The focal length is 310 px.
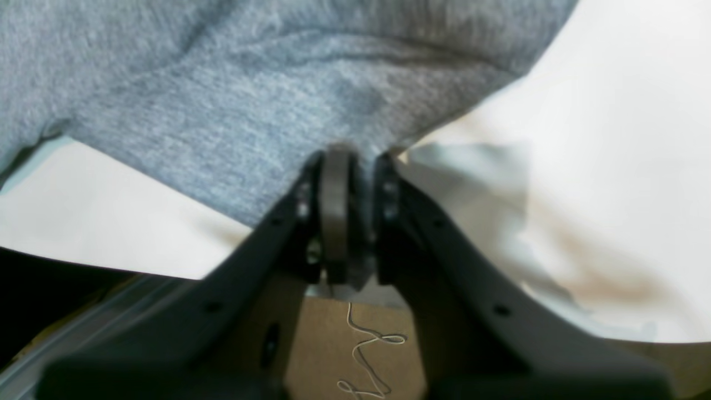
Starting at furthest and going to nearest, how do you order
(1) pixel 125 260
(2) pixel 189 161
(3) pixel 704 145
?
(1) pixel 125 260
(2) pixel 189 161
(3) pixel 704 145

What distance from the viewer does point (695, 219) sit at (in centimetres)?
9.3

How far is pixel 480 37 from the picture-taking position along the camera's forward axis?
0.299ft

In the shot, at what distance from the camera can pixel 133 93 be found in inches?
5.01

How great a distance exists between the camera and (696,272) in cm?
9.9

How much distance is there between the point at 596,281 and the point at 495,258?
0.115ft

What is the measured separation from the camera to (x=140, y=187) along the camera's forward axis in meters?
0.154

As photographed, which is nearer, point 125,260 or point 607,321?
point 607,321

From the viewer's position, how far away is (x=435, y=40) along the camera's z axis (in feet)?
0.315

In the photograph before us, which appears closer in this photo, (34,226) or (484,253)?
(484,253)

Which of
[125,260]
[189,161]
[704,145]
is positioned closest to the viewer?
[704,145]

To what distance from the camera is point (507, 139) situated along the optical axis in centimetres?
10.1

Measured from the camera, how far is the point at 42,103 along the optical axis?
13.6 centimetres

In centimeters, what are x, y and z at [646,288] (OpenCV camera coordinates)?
(10.2, 3.1, 10.5)

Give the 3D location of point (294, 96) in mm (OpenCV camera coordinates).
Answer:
(-23, -38, 112)

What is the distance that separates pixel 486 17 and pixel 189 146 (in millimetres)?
120

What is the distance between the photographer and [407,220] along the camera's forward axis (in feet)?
0.275

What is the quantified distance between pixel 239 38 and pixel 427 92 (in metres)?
0.074

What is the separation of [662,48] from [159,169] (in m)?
0.181

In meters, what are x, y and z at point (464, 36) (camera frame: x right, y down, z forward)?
(0.033, -0.050, 0.093)

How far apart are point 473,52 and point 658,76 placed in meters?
0.050
